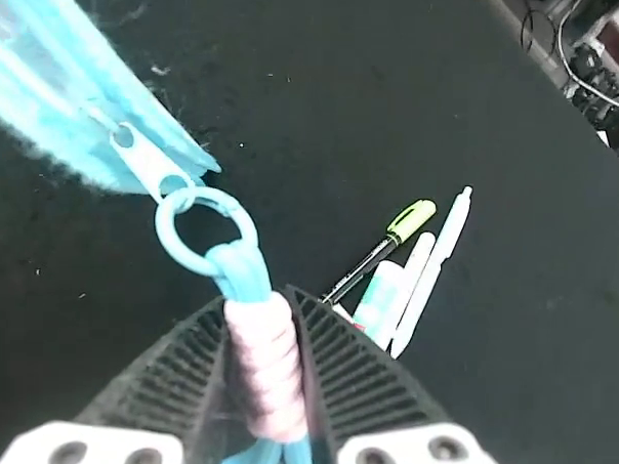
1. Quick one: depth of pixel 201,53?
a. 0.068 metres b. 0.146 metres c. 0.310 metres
c
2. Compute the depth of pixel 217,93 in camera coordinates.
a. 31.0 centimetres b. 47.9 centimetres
a
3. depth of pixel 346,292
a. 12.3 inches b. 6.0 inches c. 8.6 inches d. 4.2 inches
a
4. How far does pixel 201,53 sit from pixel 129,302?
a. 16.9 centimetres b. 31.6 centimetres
a
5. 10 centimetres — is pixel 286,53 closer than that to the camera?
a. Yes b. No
b
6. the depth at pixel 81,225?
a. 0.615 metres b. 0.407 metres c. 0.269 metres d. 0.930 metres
c
